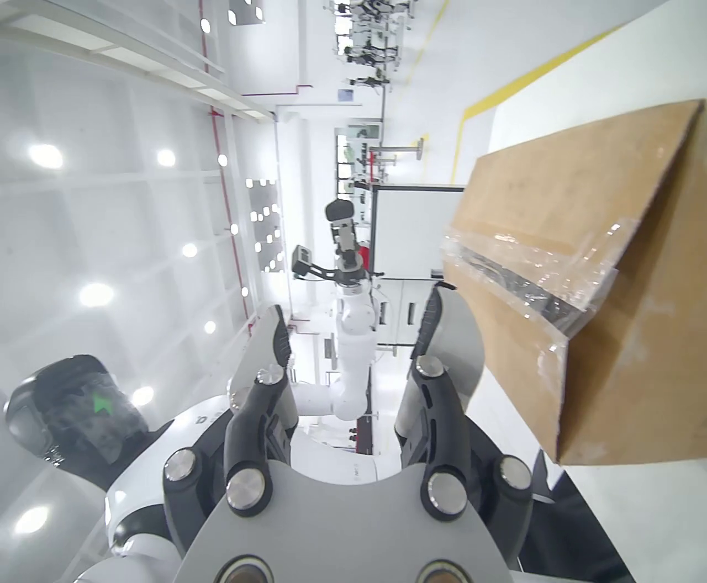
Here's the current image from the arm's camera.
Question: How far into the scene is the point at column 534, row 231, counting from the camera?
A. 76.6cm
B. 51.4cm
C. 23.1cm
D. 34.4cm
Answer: C

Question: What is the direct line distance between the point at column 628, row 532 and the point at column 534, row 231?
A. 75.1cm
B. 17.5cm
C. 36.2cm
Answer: C

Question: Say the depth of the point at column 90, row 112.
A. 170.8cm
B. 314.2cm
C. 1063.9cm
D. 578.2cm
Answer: B

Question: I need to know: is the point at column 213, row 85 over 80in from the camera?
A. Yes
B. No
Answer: A

